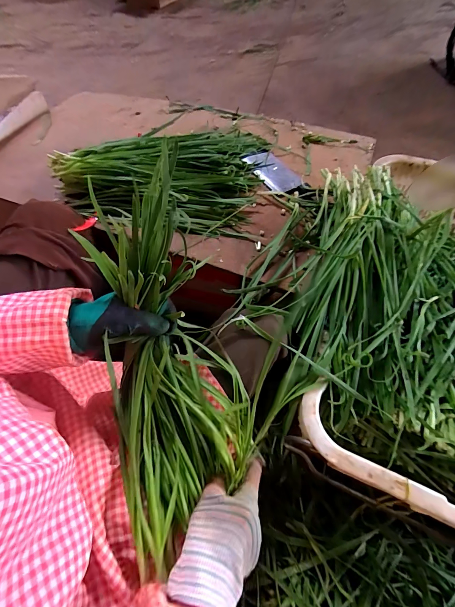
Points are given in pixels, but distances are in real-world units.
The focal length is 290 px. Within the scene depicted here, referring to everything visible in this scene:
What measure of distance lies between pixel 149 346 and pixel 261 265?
0.26 meters

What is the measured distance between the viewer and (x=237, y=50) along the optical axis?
1.91 m

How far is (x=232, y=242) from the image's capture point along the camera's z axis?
21.38 inches

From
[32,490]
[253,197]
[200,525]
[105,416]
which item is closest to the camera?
[32,490]

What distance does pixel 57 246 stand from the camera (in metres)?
0.49

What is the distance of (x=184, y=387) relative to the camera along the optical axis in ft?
1.12

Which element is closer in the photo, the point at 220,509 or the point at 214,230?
the point at 220,509

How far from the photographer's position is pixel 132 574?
31.5 cm

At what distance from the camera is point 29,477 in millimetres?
199

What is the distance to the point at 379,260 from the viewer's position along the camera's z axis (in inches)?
18.99

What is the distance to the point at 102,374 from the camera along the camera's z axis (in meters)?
0.49

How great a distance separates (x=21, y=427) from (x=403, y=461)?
50.7 centimetres

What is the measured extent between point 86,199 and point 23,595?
0.60m

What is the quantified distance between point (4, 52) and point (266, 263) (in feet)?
8.41

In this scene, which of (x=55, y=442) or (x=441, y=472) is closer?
(x=55, y=442)

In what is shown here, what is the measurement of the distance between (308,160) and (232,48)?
1877mm

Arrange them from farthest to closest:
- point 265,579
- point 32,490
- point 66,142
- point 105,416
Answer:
point 66,142 > point 265,579 > point 105,416 > point 32,490

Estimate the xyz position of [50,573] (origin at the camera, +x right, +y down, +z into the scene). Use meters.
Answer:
(-0.130, 0.198, 0.217)

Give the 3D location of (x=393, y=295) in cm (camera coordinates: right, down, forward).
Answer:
(26.5, -1.3, 46.2)

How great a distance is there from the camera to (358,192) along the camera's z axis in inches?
20.41

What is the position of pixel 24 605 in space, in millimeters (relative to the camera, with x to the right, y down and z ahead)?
(-133, 198, 194)

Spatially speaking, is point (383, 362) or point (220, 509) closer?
point (220, 509)

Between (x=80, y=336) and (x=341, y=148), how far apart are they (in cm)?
71.8
